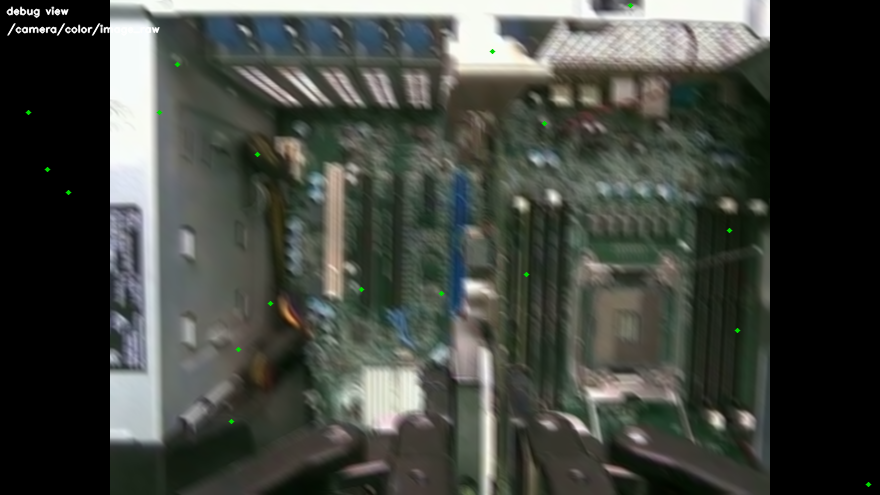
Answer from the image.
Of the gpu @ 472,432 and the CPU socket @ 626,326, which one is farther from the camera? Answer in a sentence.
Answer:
It's the CPU socket.
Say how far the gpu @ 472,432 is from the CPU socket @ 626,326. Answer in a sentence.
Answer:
I get 241 millimeters.
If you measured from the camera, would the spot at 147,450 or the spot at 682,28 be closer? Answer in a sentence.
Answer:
The spot at 147,450 is closer.
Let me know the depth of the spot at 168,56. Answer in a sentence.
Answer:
It's about 198 millimeters away.
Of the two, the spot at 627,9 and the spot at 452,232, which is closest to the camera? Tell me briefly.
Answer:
the spot at 627,9
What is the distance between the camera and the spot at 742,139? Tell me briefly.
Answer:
335 millimeters or so.
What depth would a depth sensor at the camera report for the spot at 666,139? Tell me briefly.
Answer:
Looks like 334 millimeters.
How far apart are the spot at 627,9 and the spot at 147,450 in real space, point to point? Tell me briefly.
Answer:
Approximately 250 millimeters.
